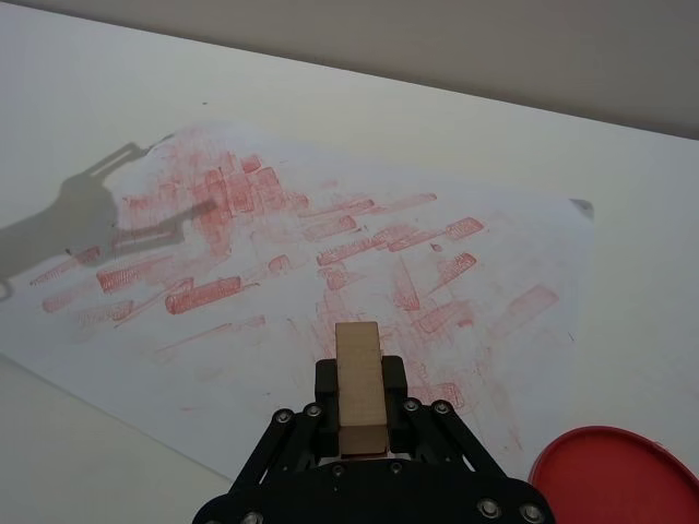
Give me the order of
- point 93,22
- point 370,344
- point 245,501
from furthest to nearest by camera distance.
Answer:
1. point 93,22
2. point 370,344
3. point 245,501

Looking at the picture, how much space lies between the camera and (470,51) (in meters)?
0.314

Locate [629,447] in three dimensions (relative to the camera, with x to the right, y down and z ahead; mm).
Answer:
(104, 69, 158)

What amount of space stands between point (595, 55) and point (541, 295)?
0.173 meters

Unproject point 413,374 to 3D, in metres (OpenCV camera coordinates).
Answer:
(0.030, 0.053, 0.203)

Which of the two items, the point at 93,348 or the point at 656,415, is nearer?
the point at 656,415

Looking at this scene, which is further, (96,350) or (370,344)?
(96,350)

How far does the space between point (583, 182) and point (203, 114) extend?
26.9 cm

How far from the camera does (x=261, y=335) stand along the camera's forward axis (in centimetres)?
22.4

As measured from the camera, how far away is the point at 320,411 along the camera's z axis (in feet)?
0.482

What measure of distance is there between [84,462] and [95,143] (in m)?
0.234

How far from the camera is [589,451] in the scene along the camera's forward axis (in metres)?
0.159

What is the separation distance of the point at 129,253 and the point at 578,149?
0.285 meters

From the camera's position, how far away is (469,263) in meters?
0.230

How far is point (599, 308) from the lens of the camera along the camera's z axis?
0.678 ft

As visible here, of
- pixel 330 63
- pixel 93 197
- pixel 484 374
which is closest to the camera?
pixel 484 374

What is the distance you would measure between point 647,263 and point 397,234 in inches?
5.03

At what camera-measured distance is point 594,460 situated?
157mm

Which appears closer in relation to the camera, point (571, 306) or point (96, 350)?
point (571, 306)

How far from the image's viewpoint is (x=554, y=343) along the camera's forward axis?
7.93 inches

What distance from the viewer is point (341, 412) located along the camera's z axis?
15.1cm

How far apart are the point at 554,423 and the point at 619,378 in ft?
0.120

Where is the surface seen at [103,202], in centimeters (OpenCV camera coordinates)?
(-16.8, -4.1, 29.2)
